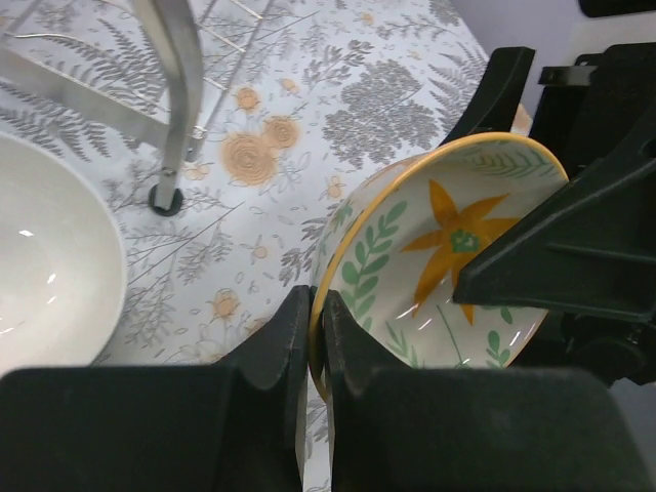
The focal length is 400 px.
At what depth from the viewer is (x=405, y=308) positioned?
196mm

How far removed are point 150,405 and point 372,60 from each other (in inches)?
17.27

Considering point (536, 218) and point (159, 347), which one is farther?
point (159, 347)

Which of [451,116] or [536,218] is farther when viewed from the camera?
[451,116]

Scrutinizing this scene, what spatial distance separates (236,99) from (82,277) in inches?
7.75

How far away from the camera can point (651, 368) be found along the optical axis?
0.285 meters

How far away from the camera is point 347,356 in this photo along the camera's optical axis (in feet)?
0.277

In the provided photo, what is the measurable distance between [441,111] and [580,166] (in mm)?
284

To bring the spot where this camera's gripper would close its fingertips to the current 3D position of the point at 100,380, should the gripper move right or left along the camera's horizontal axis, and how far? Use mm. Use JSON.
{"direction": "left", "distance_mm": 17}

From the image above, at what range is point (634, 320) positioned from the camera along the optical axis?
0.151m

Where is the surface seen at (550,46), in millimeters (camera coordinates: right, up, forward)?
(284, 249, 487)

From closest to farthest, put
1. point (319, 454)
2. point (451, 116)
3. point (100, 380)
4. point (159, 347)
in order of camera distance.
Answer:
point (100, 380) → point (159, 347) → point (319, 454) → point (451, 116)

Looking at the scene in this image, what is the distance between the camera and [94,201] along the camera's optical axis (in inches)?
6.86

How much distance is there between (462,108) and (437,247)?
328mm

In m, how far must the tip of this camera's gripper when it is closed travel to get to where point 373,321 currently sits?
0.051

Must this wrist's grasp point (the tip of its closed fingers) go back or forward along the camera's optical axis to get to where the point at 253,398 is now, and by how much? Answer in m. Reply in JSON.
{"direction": "back", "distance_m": 0.106}

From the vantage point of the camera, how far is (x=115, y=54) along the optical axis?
296 mm

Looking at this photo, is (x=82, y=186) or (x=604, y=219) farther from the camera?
(x=82, y=186)

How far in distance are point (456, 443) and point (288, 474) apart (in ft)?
0.197

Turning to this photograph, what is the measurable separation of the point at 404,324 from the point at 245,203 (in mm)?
167

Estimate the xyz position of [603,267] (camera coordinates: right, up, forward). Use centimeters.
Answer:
(10.9, -0.7, 15.2)

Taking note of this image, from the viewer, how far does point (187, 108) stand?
170 millimetres

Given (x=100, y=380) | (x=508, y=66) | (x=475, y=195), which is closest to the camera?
(x=100, y=380)

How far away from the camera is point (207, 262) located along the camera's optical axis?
285 mm

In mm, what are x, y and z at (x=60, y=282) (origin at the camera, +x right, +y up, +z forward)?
(-135, -17, 207)

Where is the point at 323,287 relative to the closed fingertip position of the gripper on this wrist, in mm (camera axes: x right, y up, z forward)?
(2, 7, -28)

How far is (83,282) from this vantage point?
19.8 cm
